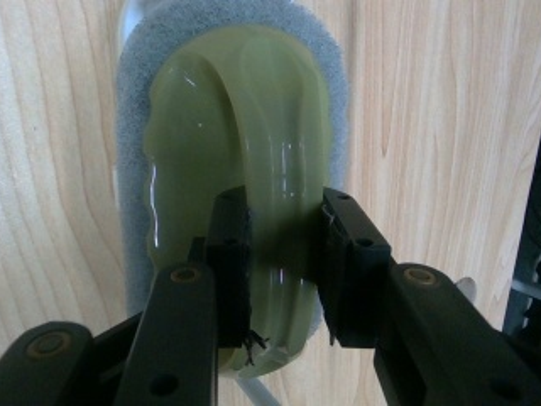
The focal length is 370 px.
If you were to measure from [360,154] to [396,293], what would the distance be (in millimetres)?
154

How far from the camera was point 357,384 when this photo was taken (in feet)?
0.898

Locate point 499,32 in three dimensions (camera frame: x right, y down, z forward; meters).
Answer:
(0.155, -0.116, 0.259)

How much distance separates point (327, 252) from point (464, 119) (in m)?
0.219

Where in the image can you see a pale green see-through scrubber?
(224, 102)

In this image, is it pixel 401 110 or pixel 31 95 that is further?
pixel 401 110

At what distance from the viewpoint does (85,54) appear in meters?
0.127

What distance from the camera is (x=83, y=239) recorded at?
0.465 ft

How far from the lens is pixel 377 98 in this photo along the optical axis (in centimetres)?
21.1

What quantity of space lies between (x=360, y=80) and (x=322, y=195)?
125mm

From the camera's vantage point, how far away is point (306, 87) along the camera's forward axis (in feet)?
0.309

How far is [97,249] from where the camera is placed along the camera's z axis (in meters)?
0.146

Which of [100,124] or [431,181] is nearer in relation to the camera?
[100,124]

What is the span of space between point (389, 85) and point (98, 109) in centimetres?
15.8

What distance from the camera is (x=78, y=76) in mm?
127

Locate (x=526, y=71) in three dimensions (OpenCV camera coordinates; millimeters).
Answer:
(194, -100, 292)

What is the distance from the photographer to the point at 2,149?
0.119 m
